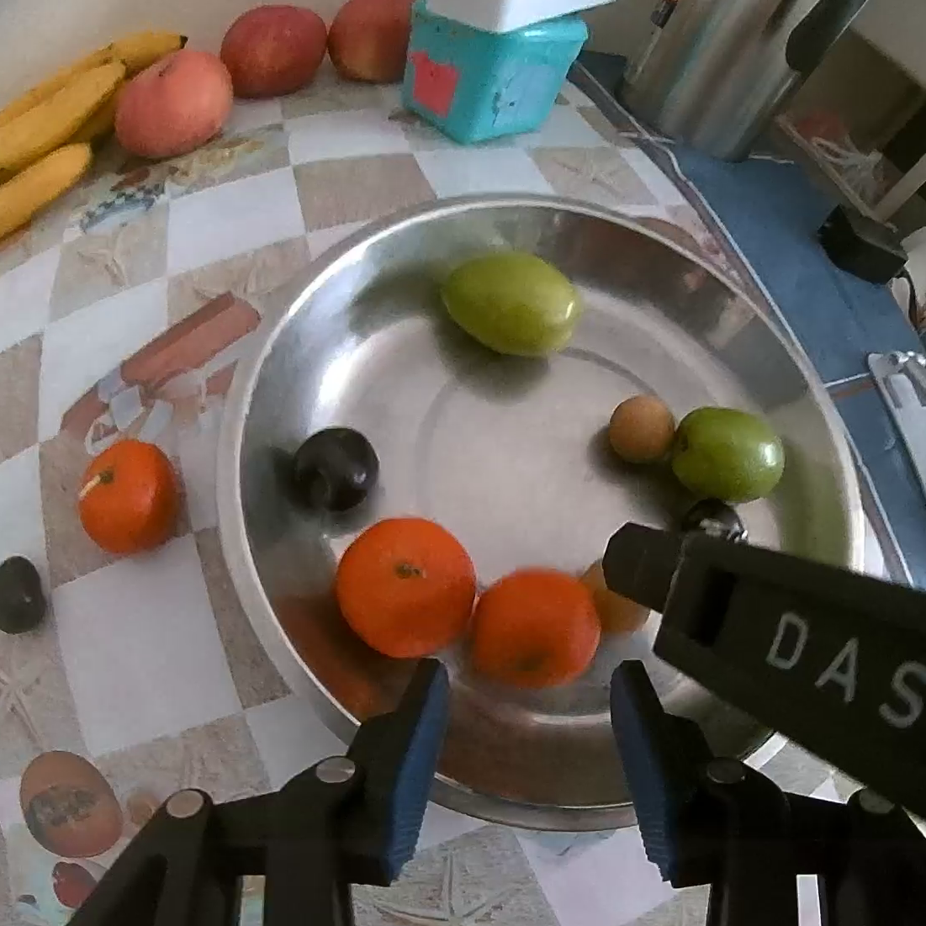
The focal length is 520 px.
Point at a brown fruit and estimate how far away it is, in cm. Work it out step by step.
Position in the image: (639, 425)
Edge pixels: (641, 394), (641, 463)
Span in pixels = 463 - 394 = 69 px
Actual span ~ 2.5 cm
Depth = focal length * actual span / span in pixels = 520 * 2.5 / 69 = 18.8 cm
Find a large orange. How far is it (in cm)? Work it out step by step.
Position in the image: (405, 584)
Edge pixels: (357, 537), (458, 638)
Span in pixels = sqrt((458 - 357)**2 + (638 - 537)**2) = 143 px
Actual span ~ 3.9 cm
Depth = focal length * actual span / span in pixels = 520 * 3.9 / 143 = 14.2 cm
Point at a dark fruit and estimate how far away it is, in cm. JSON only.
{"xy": [336, 466], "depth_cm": 14.5}
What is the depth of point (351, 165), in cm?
20.4
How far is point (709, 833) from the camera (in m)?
0.07
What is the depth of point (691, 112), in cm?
27.5
